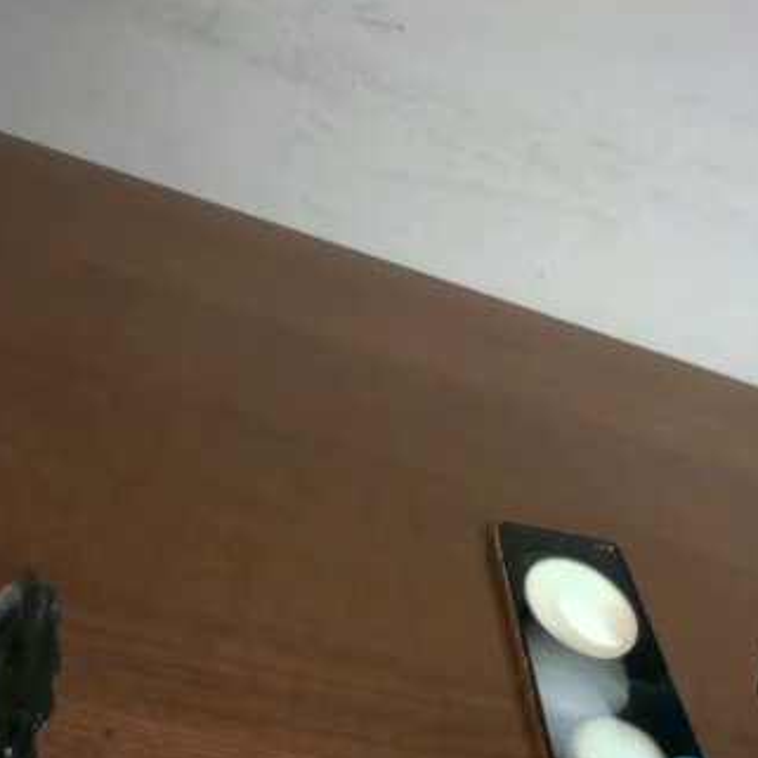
How far must I translate sideways so my jaws align with the phone at (619, 737)? A rough figure will do.
About 3 in right.

if the hand moves 3 in straight ahead, does it still fall short of the phone at (619, 737)
yes

What's the image-vertical offset of the phone at (619, 737) from the gripper's line in the wrist camera? A rough figure will do.
Jog 8 in down.

